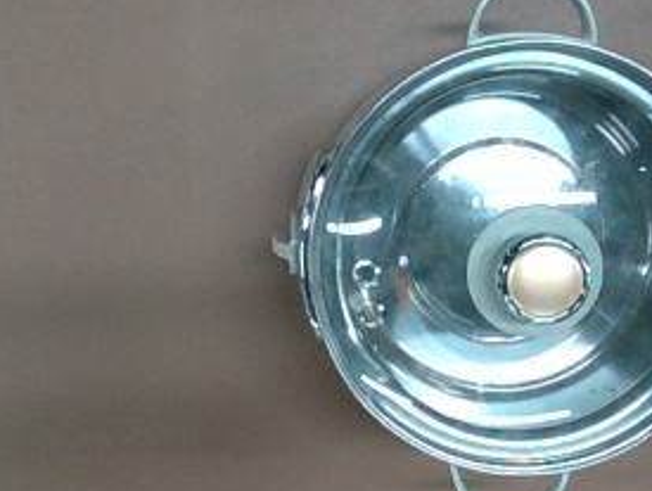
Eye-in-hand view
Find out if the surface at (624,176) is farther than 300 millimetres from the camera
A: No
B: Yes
B
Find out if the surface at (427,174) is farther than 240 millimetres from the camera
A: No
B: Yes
B
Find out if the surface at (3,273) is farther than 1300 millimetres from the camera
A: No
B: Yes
A
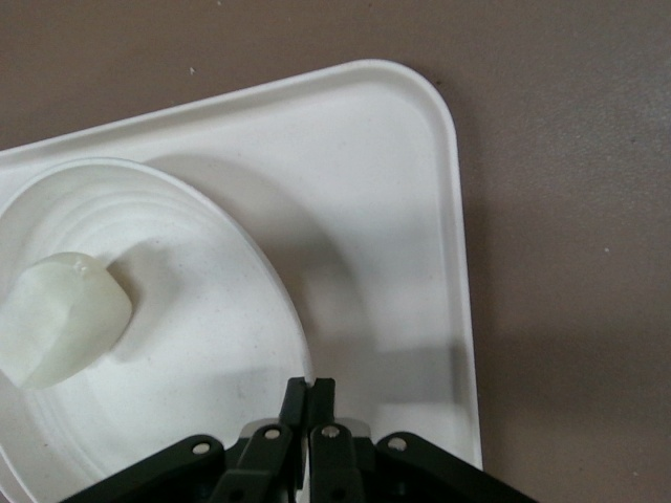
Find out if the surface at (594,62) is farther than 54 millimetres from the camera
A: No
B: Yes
B
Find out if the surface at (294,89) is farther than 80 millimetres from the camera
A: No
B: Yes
B
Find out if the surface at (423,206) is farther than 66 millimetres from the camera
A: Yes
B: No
A
